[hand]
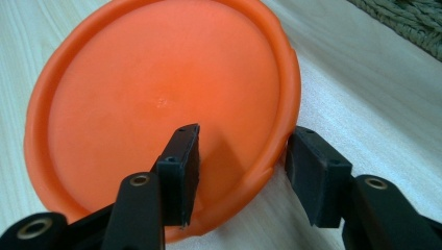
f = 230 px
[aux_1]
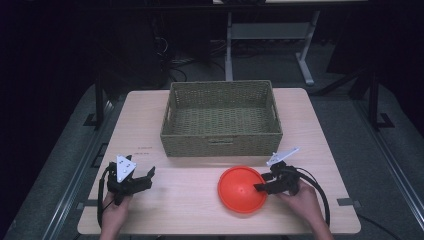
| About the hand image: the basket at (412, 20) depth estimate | 4.4 inches |
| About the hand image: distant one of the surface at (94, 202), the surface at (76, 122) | the surface at (76, 122) |
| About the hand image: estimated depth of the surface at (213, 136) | 4.7 inches |
